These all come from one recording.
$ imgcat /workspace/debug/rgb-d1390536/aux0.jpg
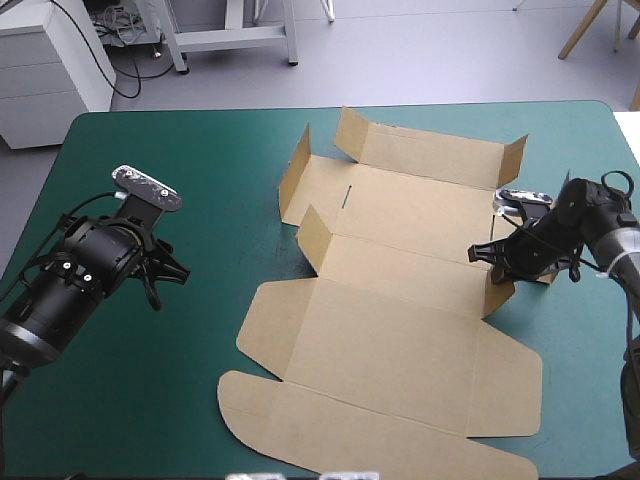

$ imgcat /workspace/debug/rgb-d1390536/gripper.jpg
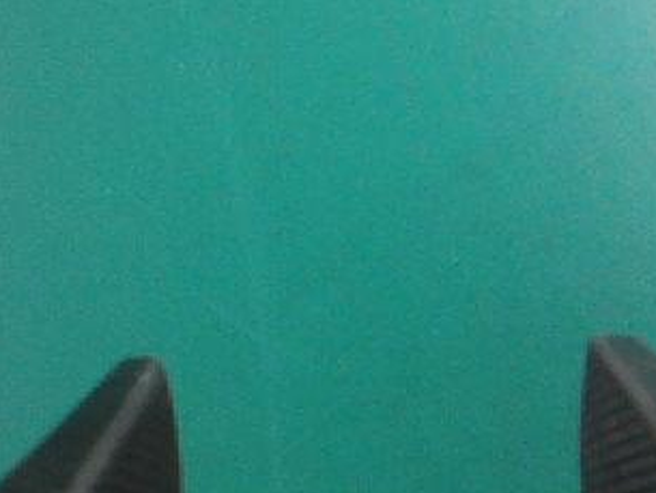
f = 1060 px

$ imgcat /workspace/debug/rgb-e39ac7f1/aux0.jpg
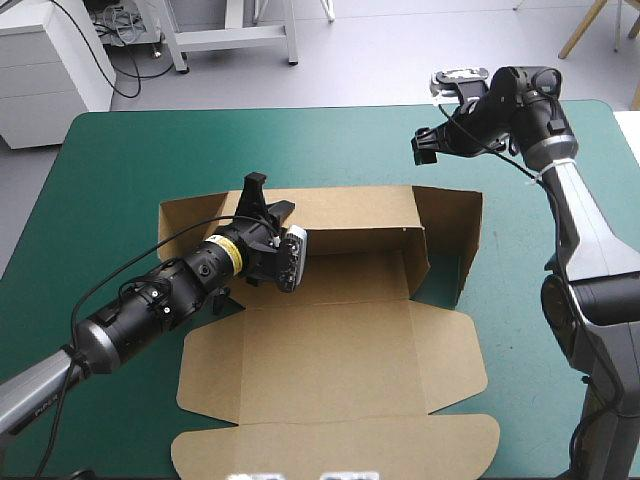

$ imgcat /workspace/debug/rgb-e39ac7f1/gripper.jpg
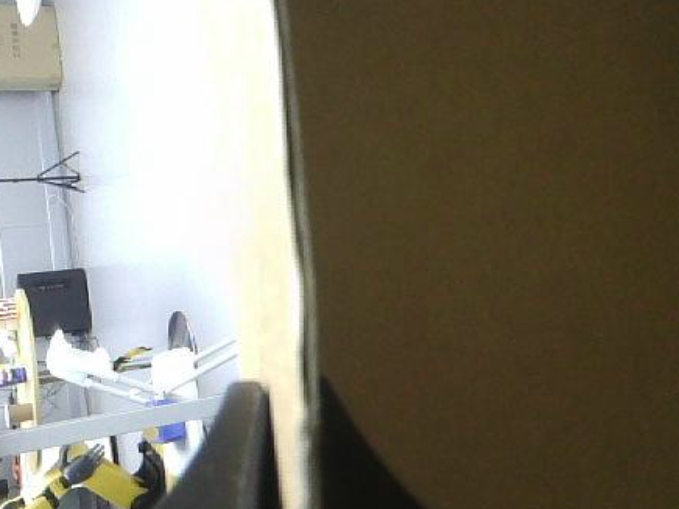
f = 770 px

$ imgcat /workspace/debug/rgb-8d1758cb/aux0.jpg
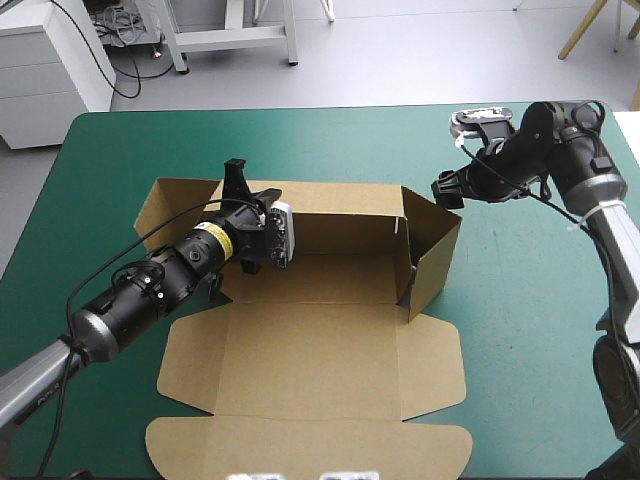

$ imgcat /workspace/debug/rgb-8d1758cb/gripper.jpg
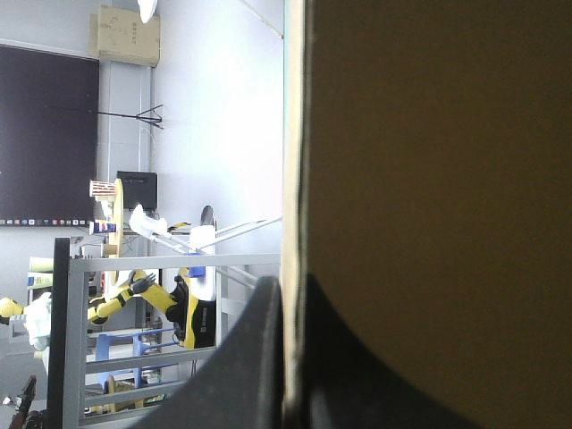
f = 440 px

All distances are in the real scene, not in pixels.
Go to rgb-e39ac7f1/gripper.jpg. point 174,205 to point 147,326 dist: 82 centimeters
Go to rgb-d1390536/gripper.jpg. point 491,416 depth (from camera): 30 centimeters
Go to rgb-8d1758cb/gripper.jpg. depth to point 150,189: 497 centimeters
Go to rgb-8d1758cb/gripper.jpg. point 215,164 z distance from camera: 340 centimeters
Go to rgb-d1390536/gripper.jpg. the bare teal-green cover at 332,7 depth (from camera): 32 centimeters
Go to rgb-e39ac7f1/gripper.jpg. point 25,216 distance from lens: 514 centimeters
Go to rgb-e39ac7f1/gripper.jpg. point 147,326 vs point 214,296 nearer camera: Point 214,296
